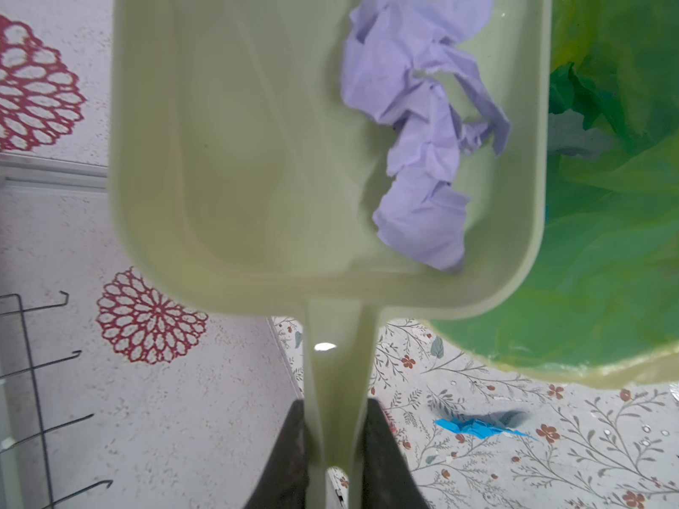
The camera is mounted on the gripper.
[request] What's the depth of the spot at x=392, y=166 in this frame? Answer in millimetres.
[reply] 101 mm
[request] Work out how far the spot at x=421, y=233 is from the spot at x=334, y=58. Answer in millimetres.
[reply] 63 mm
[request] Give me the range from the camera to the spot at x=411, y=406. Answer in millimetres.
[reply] 411 mm
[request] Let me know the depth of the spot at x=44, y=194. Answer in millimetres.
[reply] 447 mm
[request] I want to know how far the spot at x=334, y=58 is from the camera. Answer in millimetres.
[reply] 96 mm
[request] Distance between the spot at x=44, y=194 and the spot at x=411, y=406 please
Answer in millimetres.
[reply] 647 mm
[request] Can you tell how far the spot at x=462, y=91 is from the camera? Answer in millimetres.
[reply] 104 mm
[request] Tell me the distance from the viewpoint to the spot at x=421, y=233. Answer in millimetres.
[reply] 105 mm
